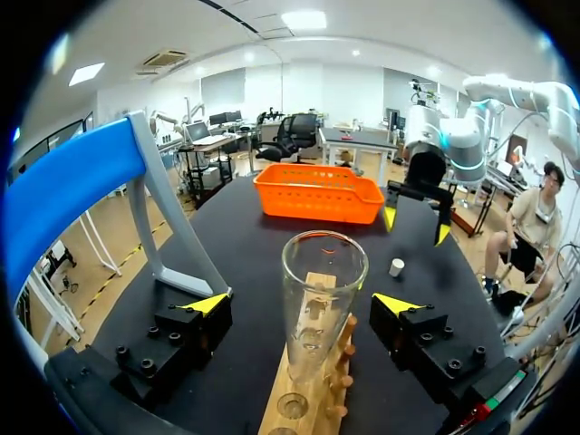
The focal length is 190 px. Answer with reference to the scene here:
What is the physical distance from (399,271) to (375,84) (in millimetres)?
5377

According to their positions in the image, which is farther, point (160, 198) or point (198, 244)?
point (198, 244)

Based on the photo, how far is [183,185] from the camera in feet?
8.023

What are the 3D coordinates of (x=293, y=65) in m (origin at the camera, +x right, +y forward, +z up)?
(-0.157, 3.709, 4.192)

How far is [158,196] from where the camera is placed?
0.162m

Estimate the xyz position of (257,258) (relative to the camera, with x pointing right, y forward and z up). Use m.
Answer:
(-0.074, 0.336, -0.058)

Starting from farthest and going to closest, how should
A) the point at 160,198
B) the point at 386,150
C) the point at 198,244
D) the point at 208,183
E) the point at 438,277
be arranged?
the point at 208,183 → the point at 386,150 → the point at 438,277 → the point at 198,244 → the point at 160,198

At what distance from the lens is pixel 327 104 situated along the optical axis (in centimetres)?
421.0

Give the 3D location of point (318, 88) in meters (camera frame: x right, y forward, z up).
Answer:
(0.496, 3.994, 3.546)

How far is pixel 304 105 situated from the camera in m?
4.305

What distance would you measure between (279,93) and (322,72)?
50.73 inches

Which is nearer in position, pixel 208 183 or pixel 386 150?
pixel 386 150

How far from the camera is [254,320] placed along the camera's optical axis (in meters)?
0.235

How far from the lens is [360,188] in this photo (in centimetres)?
50.8

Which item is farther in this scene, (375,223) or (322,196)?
(375,223)

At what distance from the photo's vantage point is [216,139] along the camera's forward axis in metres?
1.855

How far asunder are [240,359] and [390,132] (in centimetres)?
520.5

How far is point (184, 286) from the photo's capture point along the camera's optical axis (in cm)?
25.8

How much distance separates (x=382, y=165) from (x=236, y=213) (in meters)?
1.670

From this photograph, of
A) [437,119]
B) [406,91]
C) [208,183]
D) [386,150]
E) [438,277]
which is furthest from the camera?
[406,91]

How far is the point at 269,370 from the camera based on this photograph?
6.94 inches

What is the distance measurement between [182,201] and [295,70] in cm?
429.5

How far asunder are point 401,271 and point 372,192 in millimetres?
241
